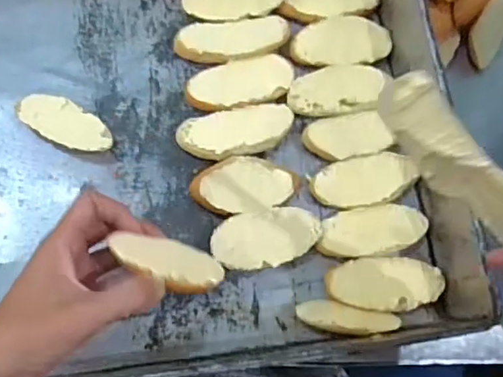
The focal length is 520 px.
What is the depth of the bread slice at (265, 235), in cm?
41.4
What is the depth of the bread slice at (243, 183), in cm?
42.0
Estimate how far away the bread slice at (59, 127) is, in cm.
42.4
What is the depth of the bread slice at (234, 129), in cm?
42.9
